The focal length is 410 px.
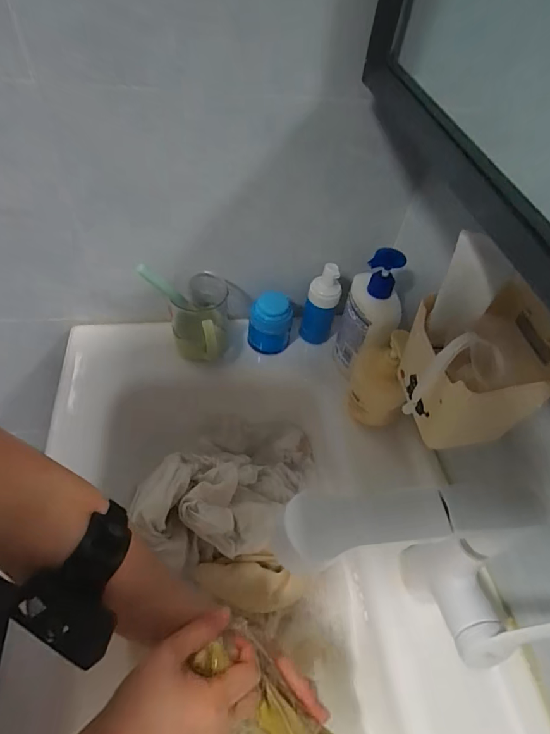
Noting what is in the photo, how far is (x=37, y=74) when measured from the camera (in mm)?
392

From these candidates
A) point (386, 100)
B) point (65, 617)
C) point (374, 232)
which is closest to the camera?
point (65, 617)

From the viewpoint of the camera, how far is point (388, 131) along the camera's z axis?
1.731 ft

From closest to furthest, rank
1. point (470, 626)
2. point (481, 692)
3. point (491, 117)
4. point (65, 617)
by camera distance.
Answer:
point (65, 617) < point (470, 626) < point (481, 692) < point (491, 117)

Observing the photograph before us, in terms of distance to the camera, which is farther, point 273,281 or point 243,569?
point 273,281

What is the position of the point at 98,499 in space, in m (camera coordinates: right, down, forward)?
(-0.142, 0.107, 0.331)

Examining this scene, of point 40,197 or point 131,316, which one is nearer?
point 40,197

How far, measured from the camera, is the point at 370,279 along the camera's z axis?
0.540 m

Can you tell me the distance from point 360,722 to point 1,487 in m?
0.450

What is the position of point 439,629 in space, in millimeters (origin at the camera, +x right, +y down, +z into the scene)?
(185, 295, 460)

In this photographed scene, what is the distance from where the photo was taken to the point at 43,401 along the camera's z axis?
0.686m

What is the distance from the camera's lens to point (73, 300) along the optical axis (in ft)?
2.036

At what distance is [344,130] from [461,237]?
28.4 cm

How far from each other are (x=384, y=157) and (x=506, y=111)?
0.529ft

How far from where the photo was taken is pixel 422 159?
0.564 m

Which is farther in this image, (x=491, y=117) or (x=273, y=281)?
(x=273, y=281)

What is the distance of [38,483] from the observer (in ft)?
0.978

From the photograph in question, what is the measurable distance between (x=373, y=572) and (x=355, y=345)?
0.296m

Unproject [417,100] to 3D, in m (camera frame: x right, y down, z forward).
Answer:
(0.172, -0.322, 0.496)

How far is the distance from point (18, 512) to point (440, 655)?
451 millimetres

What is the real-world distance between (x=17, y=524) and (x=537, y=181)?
2.475ft

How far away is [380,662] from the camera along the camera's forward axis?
1.547 ft

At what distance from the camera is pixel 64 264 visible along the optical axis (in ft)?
1.877
